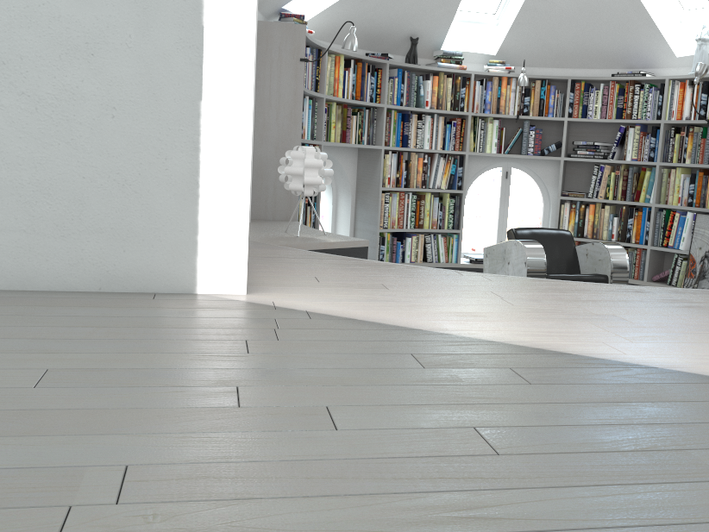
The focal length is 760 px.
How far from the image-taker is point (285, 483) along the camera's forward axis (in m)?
1.14

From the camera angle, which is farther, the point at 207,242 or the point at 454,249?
the point at 454,249

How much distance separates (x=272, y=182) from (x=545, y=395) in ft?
13.1

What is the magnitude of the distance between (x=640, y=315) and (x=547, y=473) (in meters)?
1.55

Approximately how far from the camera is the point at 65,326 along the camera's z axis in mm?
2026

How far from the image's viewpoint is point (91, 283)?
250cm

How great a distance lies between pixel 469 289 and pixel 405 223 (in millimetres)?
4448

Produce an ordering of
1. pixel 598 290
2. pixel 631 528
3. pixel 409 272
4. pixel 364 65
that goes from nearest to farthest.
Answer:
1. pixel 631 528
2. pixel 598 290
3. pixel 409 272
4. pixel 364 65

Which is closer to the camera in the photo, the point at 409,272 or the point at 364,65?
the point at 409,272

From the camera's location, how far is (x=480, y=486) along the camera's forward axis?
3.79ft

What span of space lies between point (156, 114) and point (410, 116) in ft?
16.6

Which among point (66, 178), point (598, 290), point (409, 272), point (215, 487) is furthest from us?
point (409, 272)

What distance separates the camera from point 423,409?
1.50 m

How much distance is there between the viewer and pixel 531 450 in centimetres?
131

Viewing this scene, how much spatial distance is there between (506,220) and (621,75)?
183 centimetres

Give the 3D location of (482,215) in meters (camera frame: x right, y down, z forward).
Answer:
(5.61, -2.23, 33.30)

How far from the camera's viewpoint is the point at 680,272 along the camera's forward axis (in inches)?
267

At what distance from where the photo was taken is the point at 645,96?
6.96m

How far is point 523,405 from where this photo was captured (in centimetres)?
155

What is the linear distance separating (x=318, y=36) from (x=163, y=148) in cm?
452

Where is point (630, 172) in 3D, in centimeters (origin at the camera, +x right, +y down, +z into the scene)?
(260, -88, 713)

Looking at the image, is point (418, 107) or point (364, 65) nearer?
point (364, 65)

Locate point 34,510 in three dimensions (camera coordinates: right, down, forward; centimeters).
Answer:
(-42, 32, 102)
